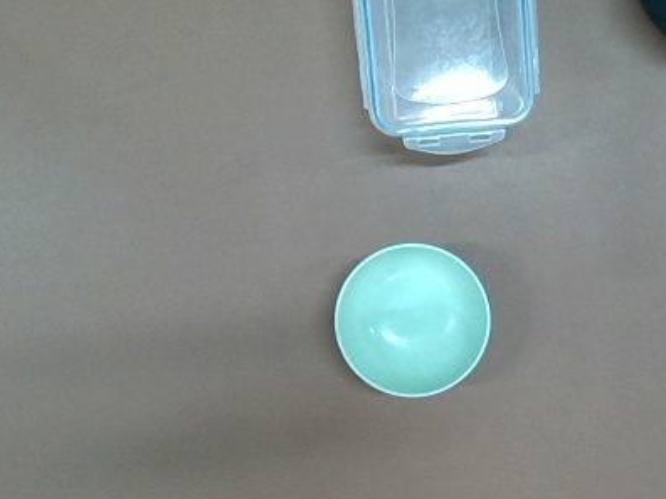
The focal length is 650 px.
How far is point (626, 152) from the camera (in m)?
0.586
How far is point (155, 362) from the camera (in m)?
0.613
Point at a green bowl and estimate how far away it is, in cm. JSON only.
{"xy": [411, 311], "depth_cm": 60.8}
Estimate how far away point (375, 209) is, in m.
0.592
